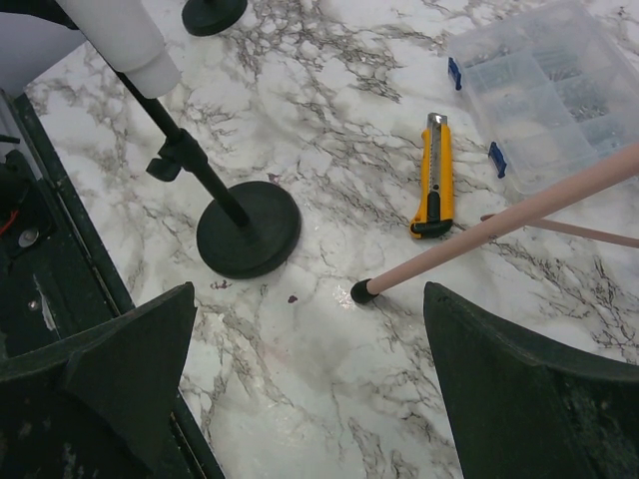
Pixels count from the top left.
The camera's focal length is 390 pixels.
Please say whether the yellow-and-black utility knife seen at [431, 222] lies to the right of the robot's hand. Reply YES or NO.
YES
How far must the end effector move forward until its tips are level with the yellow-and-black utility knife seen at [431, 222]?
Approx. 0.166 metres.
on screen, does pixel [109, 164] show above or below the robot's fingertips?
Above.
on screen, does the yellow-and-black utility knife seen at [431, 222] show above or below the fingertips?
Above.
